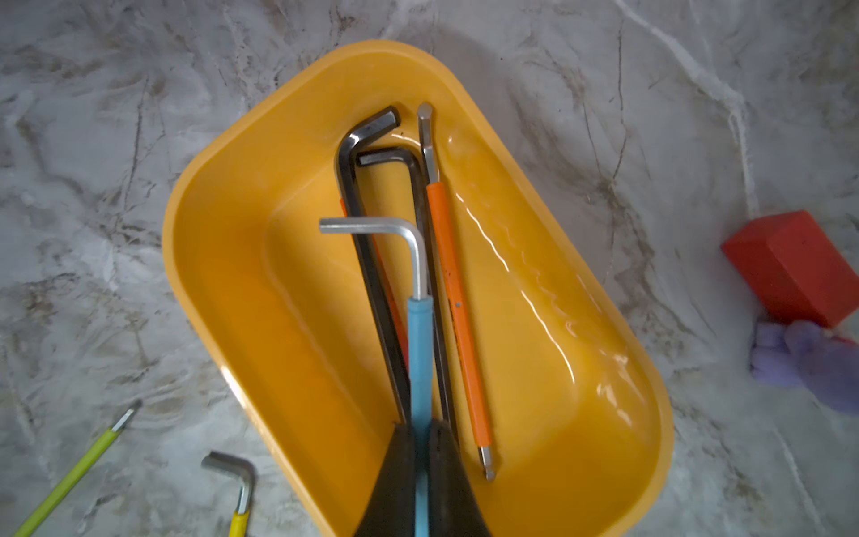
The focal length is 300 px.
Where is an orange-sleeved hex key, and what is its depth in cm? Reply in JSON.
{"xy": [436, 193], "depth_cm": 18.8}
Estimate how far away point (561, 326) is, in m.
0.188
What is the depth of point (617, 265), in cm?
20.0
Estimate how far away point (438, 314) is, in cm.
18.9
